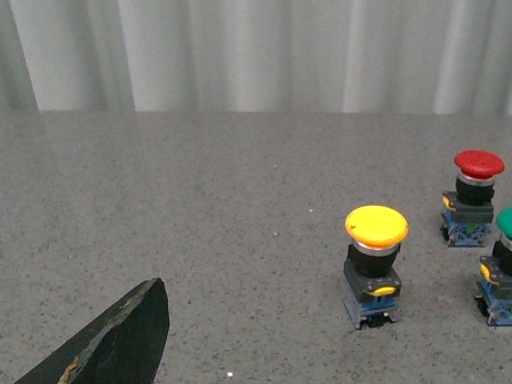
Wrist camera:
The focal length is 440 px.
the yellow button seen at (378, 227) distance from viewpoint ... 26.6 cm
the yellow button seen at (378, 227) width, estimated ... 3.8 cm
